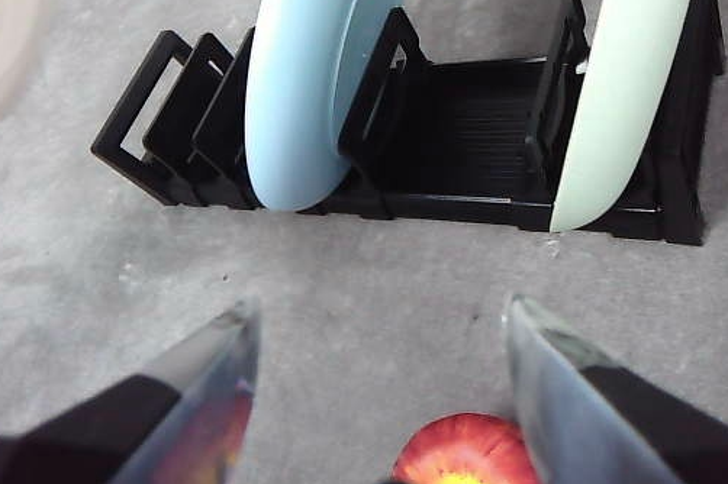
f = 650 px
[request] How would you describe where the apple at (474, 480) is, relative to the fingers, on all three gripper axes? Report lengths in millimeters.
[reply] 34 millimetres to the right, 121 millimetres down, 76 millimetres forward
